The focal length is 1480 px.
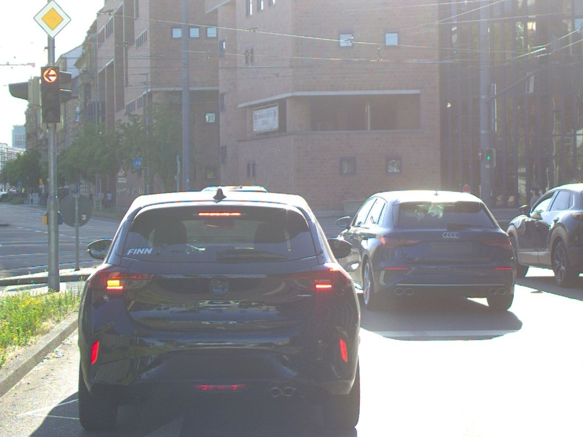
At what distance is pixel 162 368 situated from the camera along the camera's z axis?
333 inches

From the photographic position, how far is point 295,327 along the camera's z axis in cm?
841

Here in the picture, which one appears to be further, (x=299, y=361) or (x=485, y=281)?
(x=485, y=281)

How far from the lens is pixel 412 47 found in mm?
77597

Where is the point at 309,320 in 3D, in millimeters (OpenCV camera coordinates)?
(103, 581, 8521)

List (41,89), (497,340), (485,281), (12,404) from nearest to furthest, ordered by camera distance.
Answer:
(12,404), (497,340), (485,281), (41,89)

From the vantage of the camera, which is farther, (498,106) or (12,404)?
(498,106)

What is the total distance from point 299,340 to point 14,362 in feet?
12.0

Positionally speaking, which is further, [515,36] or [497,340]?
[515,36]

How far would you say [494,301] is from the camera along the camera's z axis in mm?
17303

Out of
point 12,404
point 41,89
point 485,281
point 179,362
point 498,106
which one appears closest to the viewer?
point 179,362

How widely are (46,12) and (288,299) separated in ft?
43.8

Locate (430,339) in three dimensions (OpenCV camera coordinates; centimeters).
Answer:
(137, 118, 1460)

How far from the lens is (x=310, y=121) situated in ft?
260

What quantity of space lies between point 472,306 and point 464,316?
52.1 inches

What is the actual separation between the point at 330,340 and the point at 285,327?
0.28 meters

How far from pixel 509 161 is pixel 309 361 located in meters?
62.4

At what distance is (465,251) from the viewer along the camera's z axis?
16851 millimetres

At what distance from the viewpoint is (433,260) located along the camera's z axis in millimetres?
16733

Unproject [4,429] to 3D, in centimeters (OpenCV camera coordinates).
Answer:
(-177, 129, 919)

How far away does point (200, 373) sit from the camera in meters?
8.54

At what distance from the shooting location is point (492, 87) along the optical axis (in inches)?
3033

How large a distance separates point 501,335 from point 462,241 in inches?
76.2
